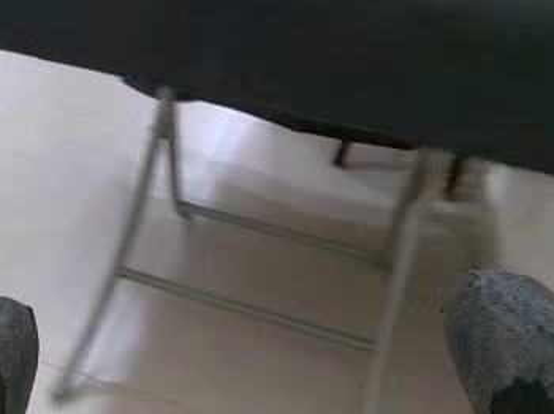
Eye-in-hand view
- How far away does point (29,313) sit from the point where this was shot?
A. 0.09 m
B. 0.06 m
- A
- For this image, determine the depth of point (67,356).
A. 3.28 m
B. 0.52 m
C. 0.96 m
D. 1.77 m
- C
- Along the viewing direction, how far away is point (447,318)?
A. 0.10 m
B. 0.05 m
- A
- For this image, determine the depth of point (519,408).
A. 0.08 m
B. 0.13 m
- A
- Kindly provide the distance between point (29,313) and point (519,408).
A. 0.07 m
B. 0.03 m
- A
- What depth would a depth sensor at the camera report for point (529,310)?
A. 0.13 m
B. 0.09 m
- B
- distance camera point (159,398)
A. 0.48 m
B. 0.92 m
C. 0.25 m
D. 1.76 m
- B
